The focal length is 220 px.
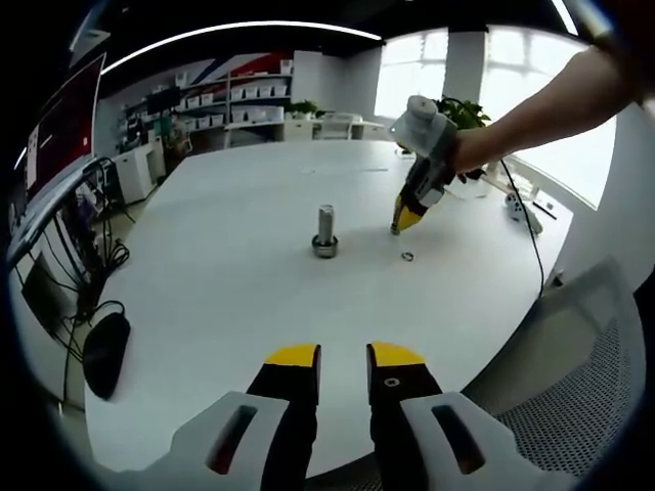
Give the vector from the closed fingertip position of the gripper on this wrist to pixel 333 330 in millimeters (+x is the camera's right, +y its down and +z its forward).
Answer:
(-5, 31, 80)

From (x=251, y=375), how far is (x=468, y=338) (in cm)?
22.6

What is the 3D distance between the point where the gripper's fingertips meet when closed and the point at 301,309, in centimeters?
10.6

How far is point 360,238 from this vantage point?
1.105ft

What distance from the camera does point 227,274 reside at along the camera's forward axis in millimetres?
249

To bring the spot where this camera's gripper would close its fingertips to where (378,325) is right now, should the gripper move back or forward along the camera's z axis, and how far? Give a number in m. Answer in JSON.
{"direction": "forward", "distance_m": 0.088}

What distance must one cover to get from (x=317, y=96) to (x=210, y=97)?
2.49 meters

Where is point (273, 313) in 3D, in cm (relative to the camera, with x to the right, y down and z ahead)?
(-7.0, 6.8, 21.4)

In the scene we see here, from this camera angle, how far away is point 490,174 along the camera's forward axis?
0.96 meters

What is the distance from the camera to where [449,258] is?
0.32 metres

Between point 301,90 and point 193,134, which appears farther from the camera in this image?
point 301,90

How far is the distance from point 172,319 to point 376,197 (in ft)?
1.46

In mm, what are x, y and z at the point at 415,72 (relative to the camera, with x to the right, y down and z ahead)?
(1222, -2896, 2516)

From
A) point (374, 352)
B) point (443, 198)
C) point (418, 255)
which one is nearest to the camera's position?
point (374, 352)

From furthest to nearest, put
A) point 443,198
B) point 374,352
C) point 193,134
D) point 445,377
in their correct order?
1. point 193,134
2. point 443,198
3. point 445,377
4. point 374,352

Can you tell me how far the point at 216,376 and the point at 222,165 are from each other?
718 millimetres

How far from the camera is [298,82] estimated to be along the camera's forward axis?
3.77m

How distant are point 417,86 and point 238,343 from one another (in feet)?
12.76

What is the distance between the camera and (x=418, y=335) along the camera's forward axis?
8.05 inches

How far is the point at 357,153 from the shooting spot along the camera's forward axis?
85.1 cm

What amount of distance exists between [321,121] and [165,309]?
3101 mm

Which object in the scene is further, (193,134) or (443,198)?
(193,134)

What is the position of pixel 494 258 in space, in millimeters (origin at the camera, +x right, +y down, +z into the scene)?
(286, 18, 328)

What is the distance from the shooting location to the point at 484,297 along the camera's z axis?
0.25 meters

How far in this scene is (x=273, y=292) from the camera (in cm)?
23.7

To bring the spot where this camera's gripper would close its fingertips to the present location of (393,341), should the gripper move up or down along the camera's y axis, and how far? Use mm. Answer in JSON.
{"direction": "down", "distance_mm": 42}

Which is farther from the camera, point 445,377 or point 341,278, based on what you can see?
point 341,278
